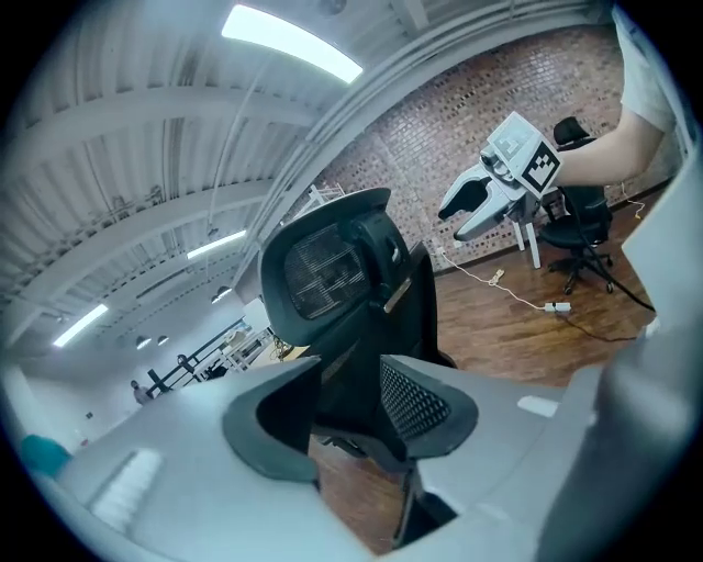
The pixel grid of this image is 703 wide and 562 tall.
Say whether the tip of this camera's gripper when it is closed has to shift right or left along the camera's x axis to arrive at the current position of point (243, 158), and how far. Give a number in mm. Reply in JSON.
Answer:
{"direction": "left", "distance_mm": 1588}

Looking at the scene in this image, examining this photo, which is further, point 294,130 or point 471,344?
point 294,130

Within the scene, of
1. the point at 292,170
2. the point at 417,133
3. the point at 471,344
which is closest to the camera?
the point at 471,344

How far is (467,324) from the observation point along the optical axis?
52.08 inches

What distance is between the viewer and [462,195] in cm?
23.4

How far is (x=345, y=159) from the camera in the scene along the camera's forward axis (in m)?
2.234

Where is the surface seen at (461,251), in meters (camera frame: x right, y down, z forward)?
(1.564, -0.344, 2.055)

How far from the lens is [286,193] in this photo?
3.144m

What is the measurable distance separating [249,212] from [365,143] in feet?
10.141

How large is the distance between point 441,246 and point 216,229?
3585mm

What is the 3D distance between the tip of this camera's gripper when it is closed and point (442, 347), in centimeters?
154.3

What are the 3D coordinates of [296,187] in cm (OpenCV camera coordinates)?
(-107.6, -176.6, 294.7)

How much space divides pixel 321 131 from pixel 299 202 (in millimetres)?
1522

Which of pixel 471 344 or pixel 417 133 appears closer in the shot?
pixel 471 344

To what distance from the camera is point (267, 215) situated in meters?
3.450

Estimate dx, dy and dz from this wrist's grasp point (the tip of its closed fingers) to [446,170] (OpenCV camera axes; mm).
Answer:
(1185, -1371, 1570)

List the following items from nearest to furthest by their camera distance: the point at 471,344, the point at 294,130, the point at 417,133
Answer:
1. the point at 471,344
2. the point at 417,133
3. the point at 294,130

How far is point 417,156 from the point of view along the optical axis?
175.9 centimetres

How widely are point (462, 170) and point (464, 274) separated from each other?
1347mm

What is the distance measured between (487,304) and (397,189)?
182.1 centimetres

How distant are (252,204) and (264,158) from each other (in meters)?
1.394

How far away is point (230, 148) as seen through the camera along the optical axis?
154.4 centimetres

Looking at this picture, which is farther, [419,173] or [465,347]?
[419,173]

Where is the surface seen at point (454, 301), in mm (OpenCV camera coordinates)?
(1189, 288, 1706)

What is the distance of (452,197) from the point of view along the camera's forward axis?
24.1cm

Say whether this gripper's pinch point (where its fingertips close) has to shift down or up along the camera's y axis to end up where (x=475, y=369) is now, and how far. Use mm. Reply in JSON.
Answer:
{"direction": "down", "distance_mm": 616}

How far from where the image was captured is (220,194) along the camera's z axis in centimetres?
207.3
